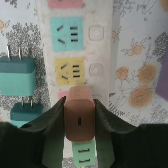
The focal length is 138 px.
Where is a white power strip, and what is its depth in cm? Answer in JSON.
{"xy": [74, 52], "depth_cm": 15.4}
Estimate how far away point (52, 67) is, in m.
0.16
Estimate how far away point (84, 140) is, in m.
0.13
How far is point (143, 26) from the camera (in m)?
0.18
